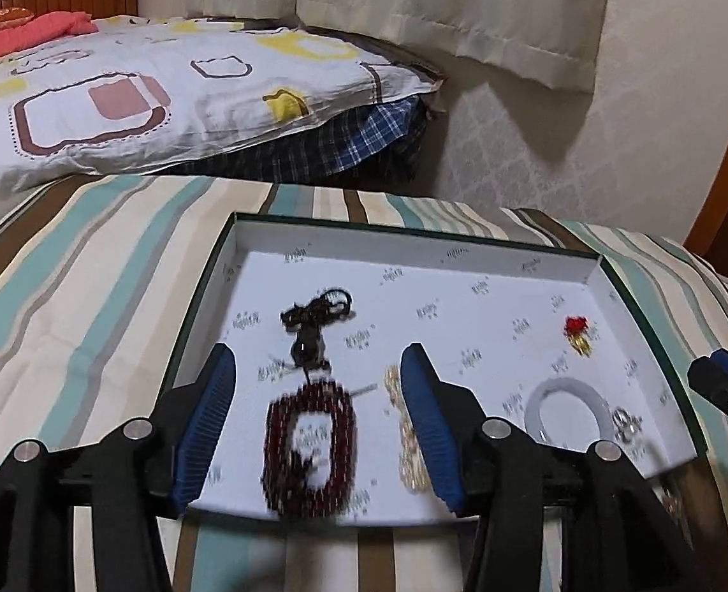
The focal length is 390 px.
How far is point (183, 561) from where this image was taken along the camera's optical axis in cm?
13.3

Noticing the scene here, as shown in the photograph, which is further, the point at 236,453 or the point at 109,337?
the point at 109,337

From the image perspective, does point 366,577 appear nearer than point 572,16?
Yes

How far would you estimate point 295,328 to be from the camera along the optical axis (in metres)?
0.247

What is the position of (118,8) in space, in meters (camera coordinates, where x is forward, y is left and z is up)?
(1.545, 1.451, 1.723)

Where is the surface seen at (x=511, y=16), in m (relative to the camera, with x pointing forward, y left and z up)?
(0.623, -0.329, 0.562)

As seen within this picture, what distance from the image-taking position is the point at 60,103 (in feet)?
1.369

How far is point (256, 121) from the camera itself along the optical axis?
580 millimetres

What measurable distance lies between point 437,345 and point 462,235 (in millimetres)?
95

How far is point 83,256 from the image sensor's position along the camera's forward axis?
256 millimetres

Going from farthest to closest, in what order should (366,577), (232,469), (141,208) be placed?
(141,208)
(232,469)
(366,577)

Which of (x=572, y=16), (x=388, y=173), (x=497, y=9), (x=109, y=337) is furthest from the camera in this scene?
(x=388, y=173)

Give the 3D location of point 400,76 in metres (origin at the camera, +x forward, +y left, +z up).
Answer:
(0.793, -0.093, 0.494)

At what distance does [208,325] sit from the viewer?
0.229m

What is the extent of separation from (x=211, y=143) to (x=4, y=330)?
0.436 m

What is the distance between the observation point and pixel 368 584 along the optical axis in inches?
5.65

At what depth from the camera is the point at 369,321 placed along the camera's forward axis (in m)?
0.264

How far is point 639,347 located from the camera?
261 millimetres

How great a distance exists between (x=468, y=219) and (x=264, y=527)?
34.8 cm

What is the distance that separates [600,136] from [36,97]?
1.102 metres

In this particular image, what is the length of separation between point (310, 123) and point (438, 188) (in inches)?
19.80

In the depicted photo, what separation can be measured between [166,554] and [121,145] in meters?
0.498

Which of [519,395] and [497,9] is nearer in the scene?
[519,395]
